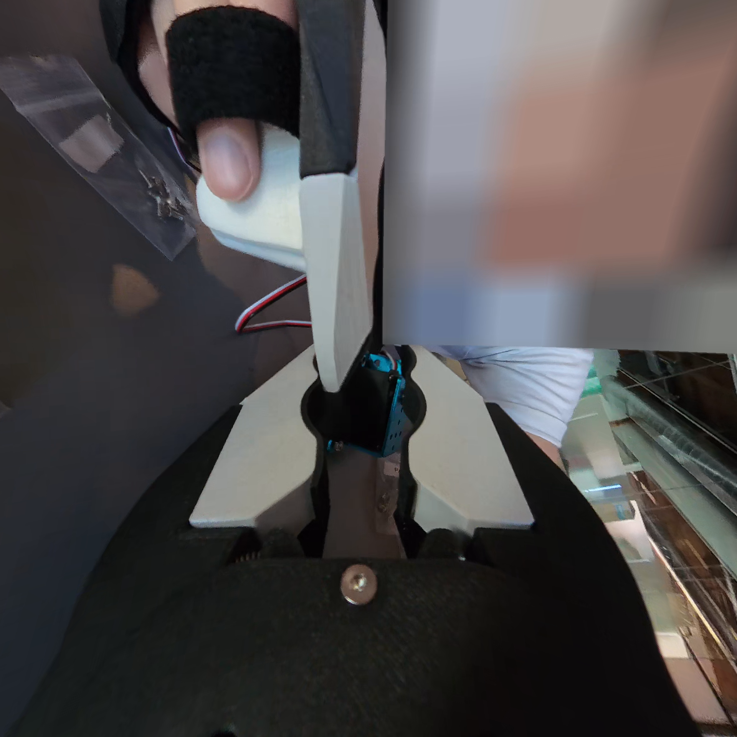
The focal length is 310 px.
<question>Which has the larger depth value, point (542, 456) or point (390, 522)?</question>
<answer>Point (390, 522).</answer>
<question>What's the 3D distance point (162, 167) to point (666, 483)?</question>
<answer>578.6 centimeters.</answer>
<question>What is the distance between the camera and point (54, 217)?</question>
<answer>9.3 centimeters.</answer>
<question>Determine whether point (37, 414) is positioned at a distance of less than 4 centimeters from the camera. Answer yes or no.</question>
<answer>No.</answer>
